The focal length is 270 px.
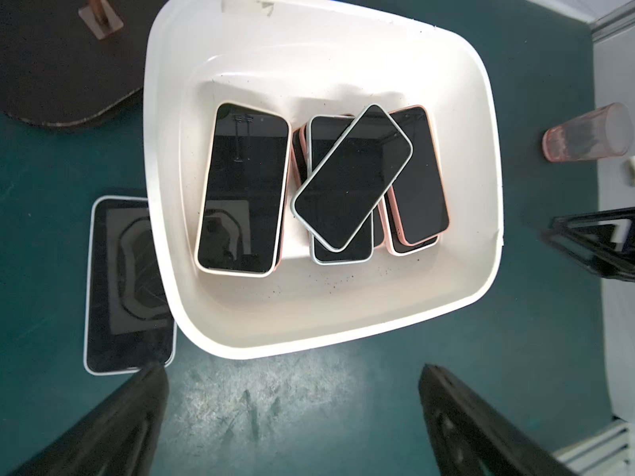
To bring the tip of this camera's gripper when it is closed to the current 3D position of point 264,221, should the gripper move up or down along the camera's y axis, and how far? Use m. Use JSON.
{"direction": "up", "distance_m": 0.062}

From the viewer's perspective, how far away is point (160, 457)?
0.825 ft

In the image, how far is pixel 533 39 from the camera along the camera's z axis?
0.479 meters

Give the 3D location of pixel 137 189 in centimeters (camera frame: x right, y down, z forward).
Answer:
(-17.2, -4.3, 23.9)

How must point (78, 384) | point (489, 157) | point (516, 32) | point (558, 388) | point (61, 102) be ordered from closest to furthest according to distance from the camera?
1. point (61, 102)
2. point (78, 384)
3. point (489, 157)
4. point (516, 32)
5. point (558, 388)

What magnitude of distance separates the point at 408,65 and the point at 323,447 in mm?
434

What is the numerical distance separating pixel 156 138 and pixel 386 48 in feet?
0.830

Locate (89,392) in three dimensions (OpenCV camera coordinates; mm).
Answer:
(-206, 130, 226)

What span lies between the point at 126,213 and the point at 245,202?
110mm

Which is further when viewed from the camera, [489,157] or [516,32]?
[516,32]

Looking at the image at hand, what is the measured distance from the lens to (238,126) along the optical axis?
24.0 centimetres

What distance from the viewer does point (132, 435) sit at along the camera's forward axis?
74mm

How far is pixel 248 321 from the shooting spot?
25.0 centimetres

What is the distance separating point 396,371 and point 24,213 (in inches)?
16.76

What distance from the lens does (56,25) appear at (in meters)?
0.197

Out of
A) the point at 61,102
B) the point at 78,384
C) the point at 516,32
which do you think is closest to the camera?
the point at 61,102

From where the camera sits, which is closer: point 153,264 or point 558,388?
point 153,264

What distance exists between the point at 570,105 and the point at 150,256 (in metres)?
0.714

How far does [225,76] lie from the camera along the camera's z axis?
0.875ft

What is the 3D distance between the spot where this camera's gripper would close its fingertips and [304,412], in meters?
0.257

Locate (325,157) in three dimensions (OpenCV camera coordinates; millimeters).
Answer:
(7, -78, 275)

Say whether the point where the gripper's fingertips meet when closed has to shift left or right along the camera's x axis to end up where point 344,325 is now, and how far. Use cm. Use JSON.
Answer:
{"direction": "right", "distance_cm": 3.2}

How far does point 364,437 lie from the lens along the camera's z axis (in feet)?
1.134

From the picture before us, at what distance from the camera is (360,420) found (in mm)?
343

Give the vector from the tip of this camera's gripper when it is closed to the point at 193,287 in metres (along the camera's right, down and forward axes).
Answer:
(-0.100, -0.007, 0.127)

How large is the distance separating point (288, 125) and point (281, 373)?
25.0 centimetres

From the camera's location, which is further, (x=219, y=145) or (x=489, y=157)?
(x=489, y=157)
